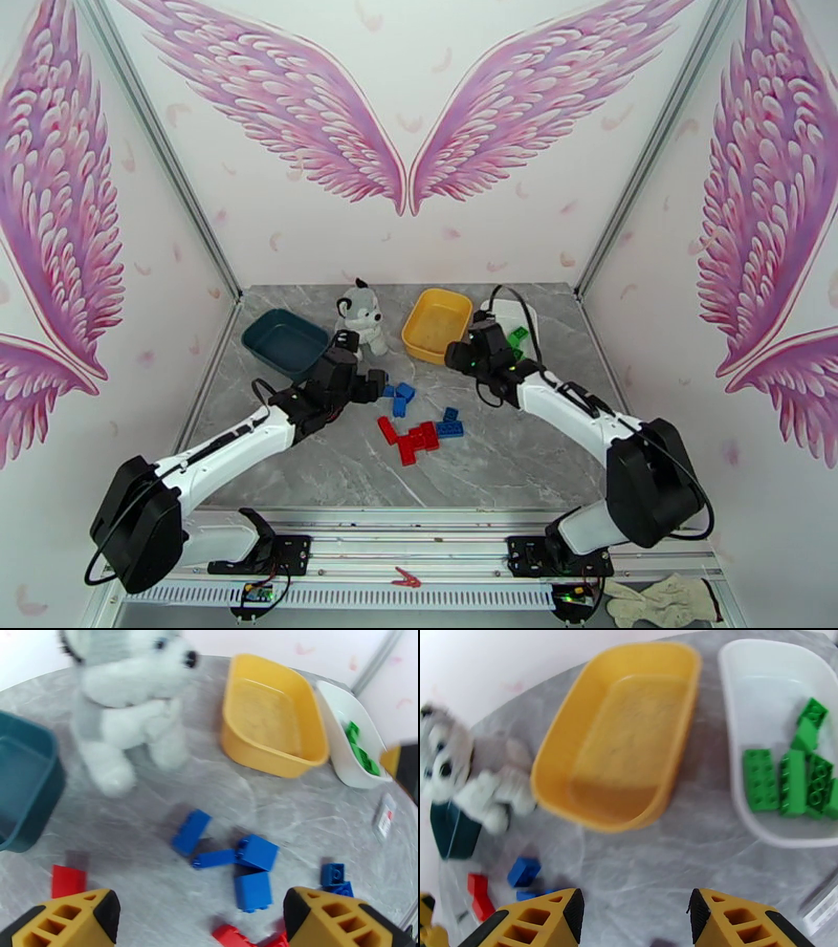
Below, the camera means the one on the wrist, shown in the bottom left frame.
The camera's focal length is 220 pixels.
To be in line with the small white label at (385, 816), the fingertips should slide 364 millimeters right.
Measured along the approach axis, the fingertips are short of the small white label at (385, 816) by 198 millimeters.
